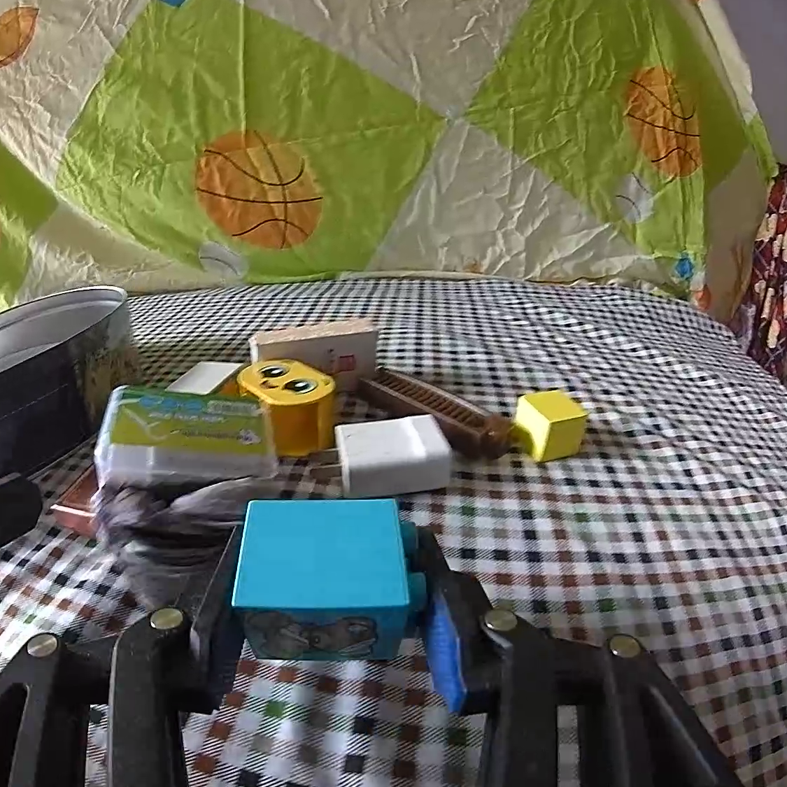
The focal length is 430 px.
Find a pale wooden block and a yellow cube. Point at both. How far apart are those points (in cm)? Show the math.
Pale wooden block: at (315, 350), depth ≈ 25.8 cm
Yellow cube: at (549, 423), depth ≈ 19.0 cm
Difference across the image ≈ 12.4 cm
Depth difference = 25.8 - 19.0 = 6.8 cm
Straight-line distance = √(difference across the image² + depth difference²) = √(12.4² + 6.8²) = 14.1 cm
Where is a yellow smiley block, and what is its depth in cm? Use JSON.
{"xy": [287, 399], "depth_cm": 21.0}
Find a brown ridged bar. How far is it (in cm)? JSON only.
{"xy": [430, 409], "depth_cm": 22.4}
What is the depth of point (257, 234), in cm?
49.2
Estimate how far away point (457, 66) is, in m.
0.349
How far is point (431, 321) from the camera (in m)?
0.387
